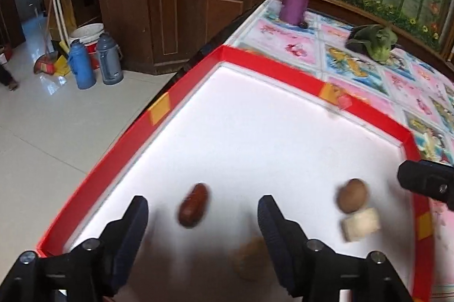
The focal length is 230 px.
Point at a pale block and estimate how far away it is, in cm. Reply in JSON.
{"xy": [360, 225], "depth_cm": 11.7}
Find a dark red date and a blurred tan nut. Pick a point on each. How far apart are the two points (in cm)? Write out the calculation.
Dark red date: at (192, 205), depth: about 13.0 cm
Blurred tan nut: at (251, 261), depth: about 11.0 cm
Gap across the image: about 4.3 cm
Depth gap = 13.0 - 11.0 = 2.0 cm
Straight-line distance = sqrt(gap across the image^2 + depth gap^2) = sqrt(4.3^2 + 2.0^2) = 4.7 cm
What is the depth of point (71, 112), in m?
1.30
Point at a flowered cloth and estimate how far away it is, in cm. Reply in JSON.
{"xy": [372, 72], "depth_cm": 32.3}
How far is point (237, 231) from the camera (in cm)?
13.5
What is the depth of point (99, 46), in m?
1.29
